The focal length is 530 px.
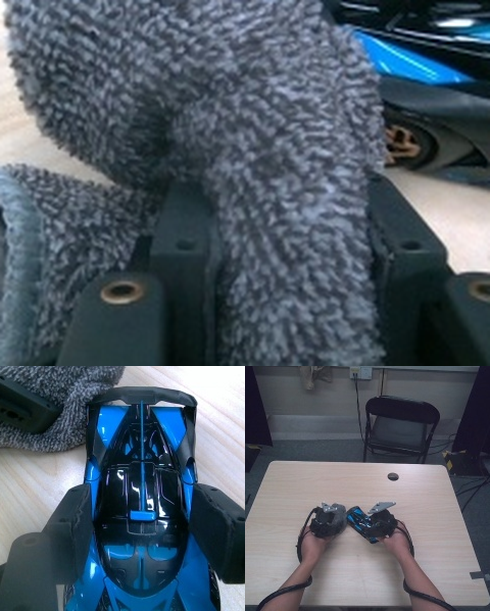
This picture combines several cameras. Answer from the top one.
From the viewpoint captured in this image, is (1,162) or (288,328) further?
(1,162)

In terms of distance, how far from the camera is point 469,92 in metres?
0.12

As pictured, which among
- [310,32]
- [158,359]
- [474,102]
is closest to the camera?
[158,359]

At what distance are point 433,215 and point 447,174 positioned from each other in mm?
11

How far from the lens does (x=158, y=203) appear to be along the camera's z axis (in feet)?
0.30

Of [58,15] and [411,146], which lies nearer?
[58,15]

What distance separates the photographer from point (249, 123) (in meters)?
0.07

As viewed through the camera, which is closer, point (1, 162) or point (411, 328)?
point (411, 328)

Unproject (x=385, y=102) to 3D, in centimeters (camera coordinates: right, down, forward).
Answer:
(3.1, -1.8, 11.7)

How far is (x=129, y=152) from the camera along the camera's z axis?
8.4 centimetres

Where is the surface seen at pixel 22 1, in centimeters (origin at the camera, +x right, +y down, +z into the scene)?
(-3.3, -2.7, 7.6)

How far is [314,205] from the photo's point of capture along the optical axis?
0.07m

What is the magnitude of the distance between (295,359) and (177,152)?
0.122 ft

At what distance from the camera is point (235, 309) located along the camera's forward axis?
0.228 feet

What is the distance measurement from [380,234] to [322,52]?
0.03 meters

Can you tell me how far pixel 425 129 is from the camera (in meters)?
0.12

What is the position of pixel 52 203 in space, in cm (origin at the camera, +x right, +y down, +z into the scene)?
(-3.1, 0.3, 8.3)

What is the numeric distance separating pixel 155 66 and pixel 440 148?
3.01 inches

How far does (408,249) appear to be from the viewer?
7.0cm

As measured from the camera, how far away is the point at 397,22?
0.397 ft

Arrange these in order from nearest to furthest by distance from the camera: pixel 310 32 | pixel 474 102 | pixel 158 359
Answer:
1. pixel 158 359
2. pixel 310 32
3. pixel 474 102

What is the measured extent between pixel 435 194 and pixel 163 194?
7.6cm
